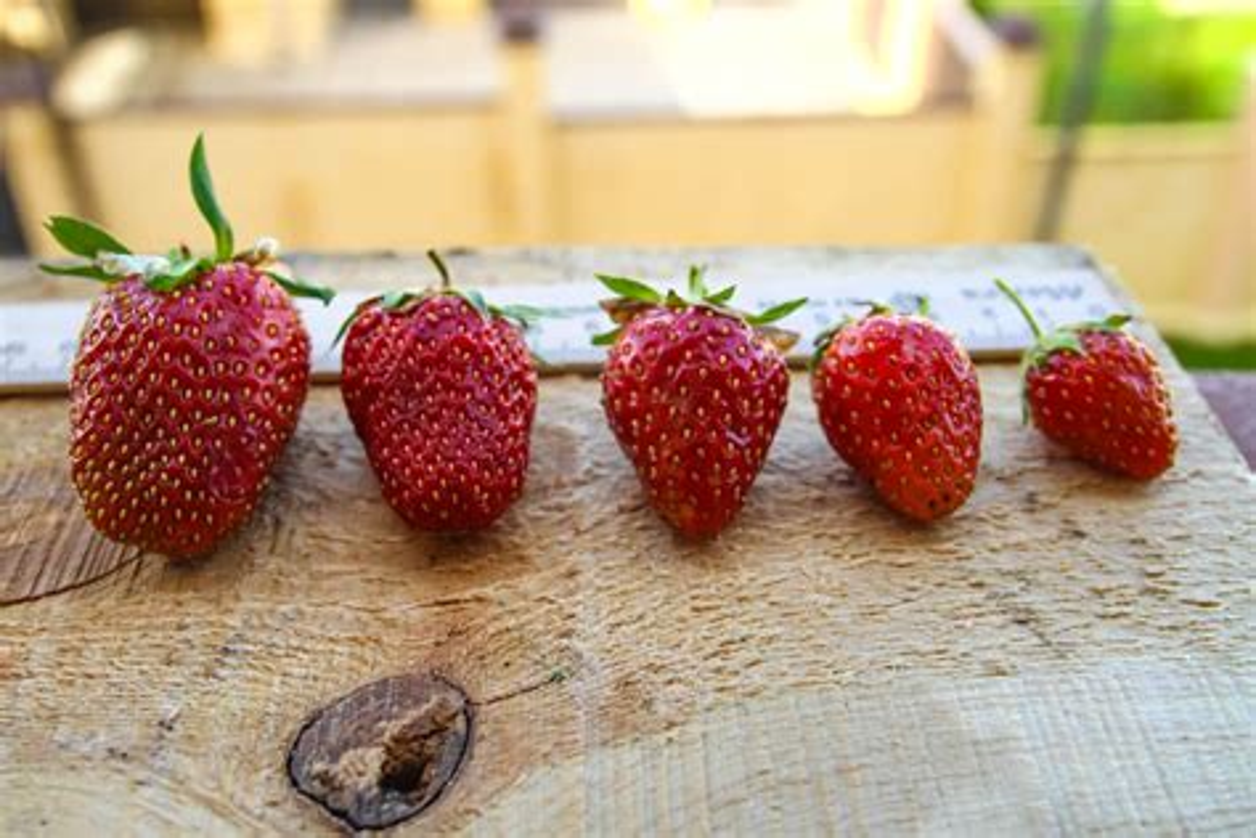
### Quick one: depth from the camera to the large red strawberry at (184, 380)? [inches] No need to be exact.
11

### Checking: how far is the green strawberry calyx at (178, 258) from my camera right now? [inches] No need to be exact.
11

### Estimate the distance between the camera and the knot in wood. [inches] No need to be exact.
10

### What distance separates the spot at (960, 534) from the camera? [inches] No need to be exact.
12

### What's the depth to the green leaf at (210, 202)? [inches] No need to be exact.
11

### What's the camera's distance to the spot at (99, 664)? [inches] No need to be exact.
11

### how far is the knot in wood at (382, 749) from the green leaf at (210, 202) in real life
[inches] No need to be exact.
4

